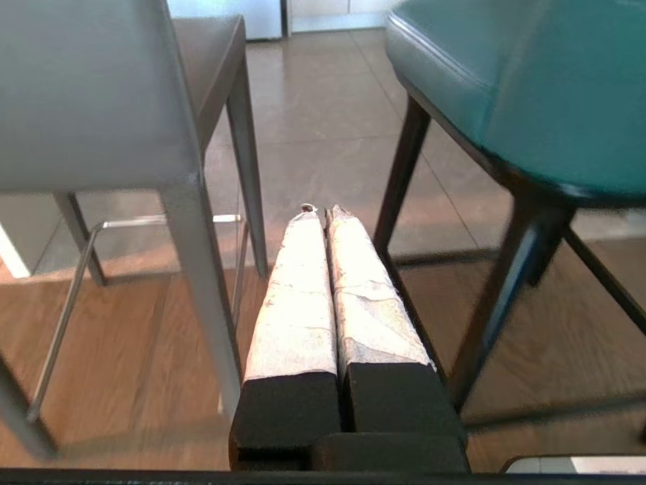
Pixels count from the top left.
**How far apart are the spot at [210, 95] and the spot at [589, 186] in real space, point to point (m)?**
The estimated distance from the spot at [589, 186] to the spot at [210, 95] is 0.354 meters.

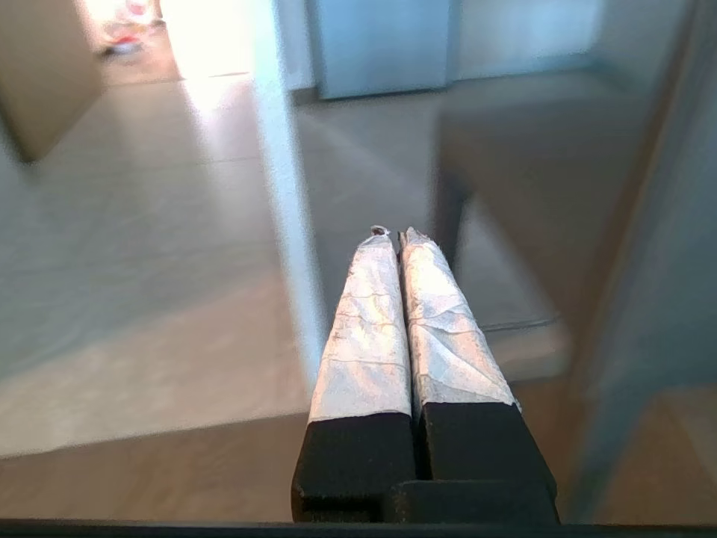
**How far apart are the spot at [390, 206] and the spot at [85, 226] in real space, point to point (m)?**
The estimated distance from the spot at [85, 226] to the spot at [390, 206] is 0.976 meters.

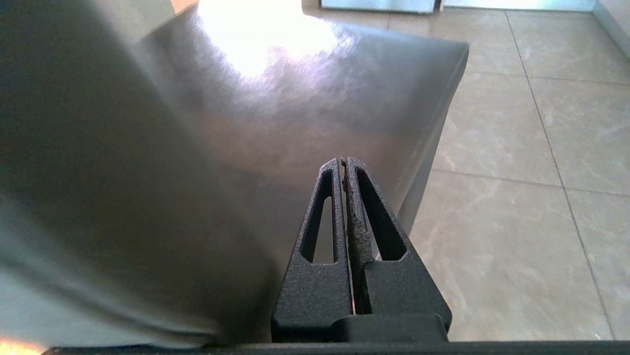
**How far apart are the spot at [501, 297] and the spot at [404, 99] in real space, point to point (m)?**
The estimated distance from the spot at [404, 99] to the spot at [501, 297] is 0.677 meters.

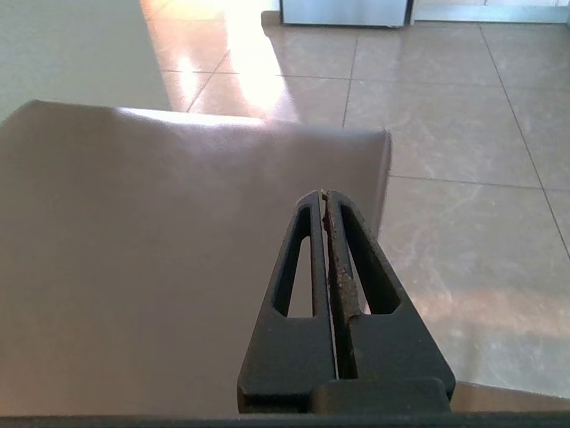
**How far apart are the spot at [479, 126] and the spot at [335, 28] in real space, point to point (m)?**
The estimated distance from the spot at [335, 28] to the spot at [479, 126] is 1.018 meters.

